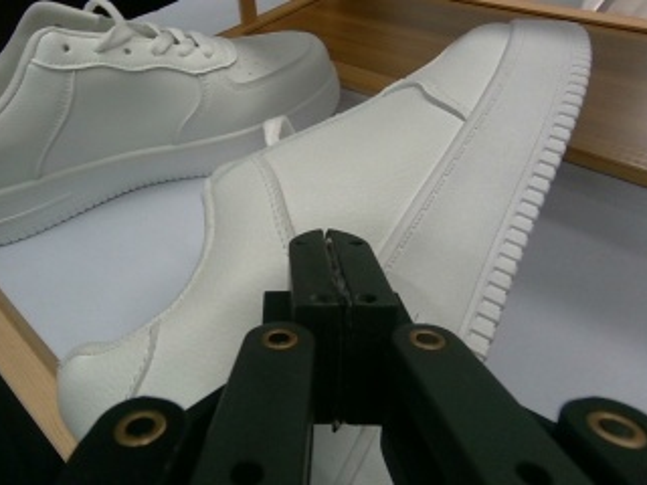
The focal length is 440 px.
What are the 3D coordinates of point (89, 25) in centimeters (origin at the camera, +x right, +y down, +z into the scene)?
(-13.6, -12.7, 24.4)

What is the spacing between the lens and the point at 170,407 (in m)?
0.057

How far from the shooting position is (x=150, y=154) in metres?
0.264

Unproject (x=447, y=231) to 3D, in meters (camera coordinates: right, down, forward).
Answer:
(0.030, -0.003, 0.111)

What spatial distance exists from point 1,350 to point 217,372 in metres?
0.184

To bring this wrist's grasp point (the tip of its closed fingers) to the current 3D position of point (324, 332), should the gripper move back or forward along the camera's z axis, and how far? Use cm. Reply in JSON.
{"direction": "back", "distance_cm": 3.5}

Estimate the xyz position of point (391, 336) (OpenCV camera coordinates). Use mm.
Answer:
(11, 16, 74)

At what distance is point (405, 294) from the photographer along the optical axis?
99 millimetres

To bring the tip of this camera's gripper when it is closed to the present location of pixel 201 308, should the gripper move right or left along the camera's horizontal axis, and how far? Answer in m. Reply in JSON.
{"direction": "left", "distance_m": 0.031}

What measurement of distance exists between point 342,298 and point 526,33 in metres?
0.150

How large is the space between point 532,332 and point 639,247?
0.084 m

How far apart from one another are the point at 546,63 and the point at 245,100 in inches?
6.63

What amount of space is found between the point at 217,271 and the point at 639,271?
212mm

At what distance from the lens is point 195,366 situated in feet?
0.310

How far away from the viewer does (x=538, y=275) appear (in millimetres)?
228

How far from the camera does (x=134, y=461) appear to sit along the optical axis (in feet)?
0.158

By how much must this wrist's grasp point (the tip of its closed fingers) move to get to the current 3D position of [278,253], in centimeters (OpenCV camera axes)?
(-1.3, -0.3, 1.1)

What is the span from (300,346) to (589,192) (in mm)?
256

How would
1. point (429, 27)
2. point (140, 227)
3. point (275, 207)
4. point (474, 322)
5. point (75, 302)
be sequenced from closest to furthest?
point (474, 322)
point (275, 207)
point (75, 302)
point (140, 227)
point (429, 27)

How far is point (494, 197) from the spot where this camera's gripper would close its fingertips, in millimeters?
48

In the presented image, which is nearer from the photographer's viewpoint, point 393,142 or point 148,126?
point 393,142

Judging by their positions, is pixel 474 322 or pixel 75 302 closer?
pixel 474 322

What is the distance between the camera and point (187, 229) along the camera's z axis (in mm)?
258

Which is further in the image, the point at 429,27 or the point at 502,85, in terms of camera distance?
the point at 429,27

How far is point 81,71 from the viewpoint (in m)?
0.221

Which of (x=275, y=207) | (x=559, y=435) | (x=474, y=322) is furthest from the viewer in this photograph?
(x=275, y=207)

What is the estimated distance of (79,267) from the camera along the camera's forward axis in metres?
0.241
